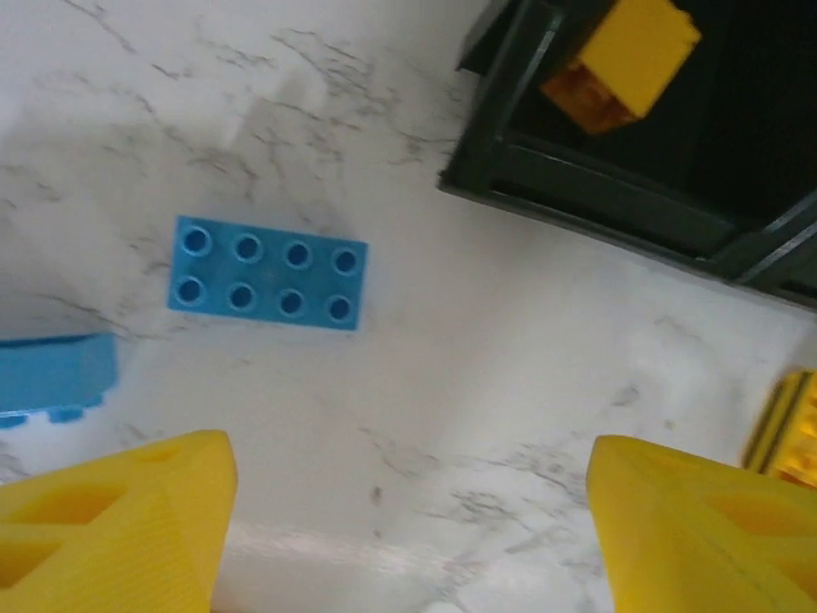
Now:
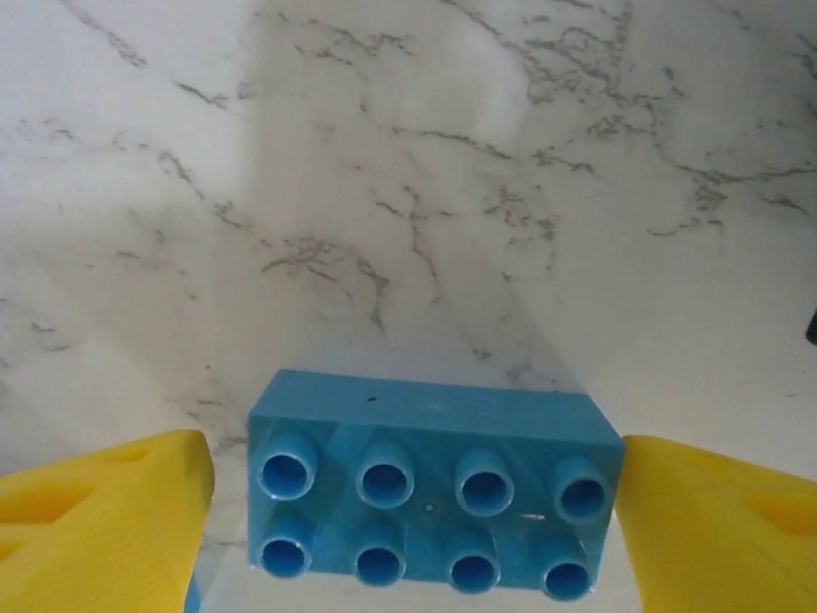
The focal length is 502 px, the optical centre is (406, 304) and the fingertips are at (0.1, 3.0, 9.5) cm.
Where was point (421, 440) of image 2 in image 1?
[267, 235]
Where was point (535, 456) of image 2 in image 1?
[324, 244]
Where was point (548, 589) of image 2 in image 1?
[330, 313]
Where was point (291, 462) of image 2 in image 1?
[200, 235]
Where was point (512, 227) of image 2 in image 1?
[320, 153]
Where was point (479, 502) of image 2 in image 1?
[295, 263]
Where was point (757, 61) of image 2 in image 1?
[429, 91]
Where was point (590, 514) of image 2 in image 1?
[350, 270]
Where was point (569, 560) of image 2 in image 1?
[341, 296]
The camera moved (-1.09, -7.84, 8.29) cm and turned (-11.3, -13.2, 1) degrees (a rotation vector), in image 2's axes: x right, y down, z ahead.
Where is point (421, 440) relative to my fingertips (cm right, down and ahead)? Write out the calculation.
Same point in image 1: (267, 235)
Lens distortion: small
Without the rotation = (267, 235) rotated by (11.3, 13.2, -1) degrees = (381, 136)
Parallax in y = 136 - 440 = -304 px
Pixels from centre = 136 - 304 = -168 px
Depth = (focal length · move down - pixels from centre · move ahead) / parallax = (502 · (-7.84) - (-168) · 8.29) / (-304) = (-3935.68 - (-1392.72)) / (-304) = -2542.96 / (-304) = 8.4 cm
Right of the camera = (x - centre x) · depth / focal length = (421 - 406) · 8.4 / 502 = 0.3 cm
Down from the camera = (y - centre y) · depth / focal length = (440 - 304) · 8.4 / 502 = 2.3 cm
Offset = (right, down, depth) - fingertips = (0.3, 2.3, 8.4) - (0.1, 3.0, 9.5) = (0.2, -0.7, -1.1) cm
If I closed now, would that point be between the fingertips? maybe
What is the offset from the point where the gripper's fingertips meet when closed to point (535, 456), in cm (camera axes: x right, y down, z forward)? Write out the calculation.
Same point in image 1: (324, 244)
Lens distortion: small
Without the rotation = (324, 244) rotated by (11.3, 13.2, -1) degrees = (438, 141)
Parallax in y = 141 - 456 = -315 px
Pixels from centre = 141 - 304 = -163 px
Depth = (focal length · move down - pixels from centre · move ahead) / parallax = (502 · (-7.84) - (-163) · 8.29) / (-315) = (-3935.68 - (-1351.27)) / (-315) = -2584.41 / (-315) = 8.2 cm
Right of the camera = (x - centre x) · depth / focal length = (535 - 406) · 8.2 / 502 = 2.1 cm
Down from the camera = (y - centre y) · depth / focal length = (456 - 304) · 8.2 / 502 = 2.5 cm
Offset = (right, down, depth) - fingertips = (2.1, 2.5, 8.2) - (0.1, 3.0, 9.5) = (2.0, -0.5, -1.3) cm
If I closed now, would that point be between the fingertips? maybe
